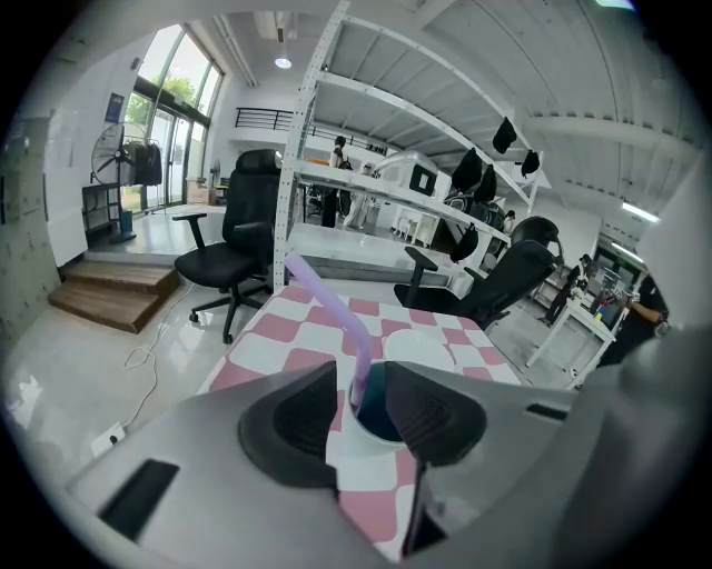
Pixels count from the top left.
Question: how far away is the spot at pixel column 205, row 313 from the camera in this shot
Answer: roughly 93.1 cm

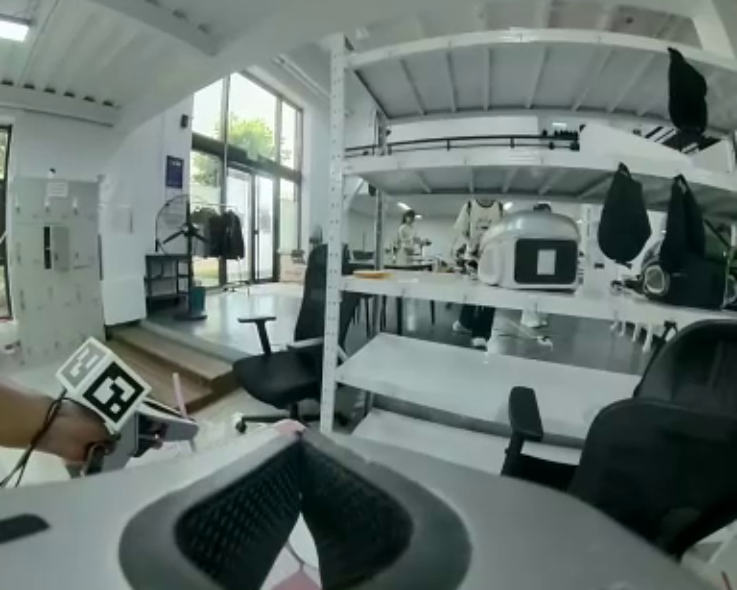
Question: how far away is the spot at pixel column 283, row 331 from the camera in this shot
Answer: roughly 282.1 cm

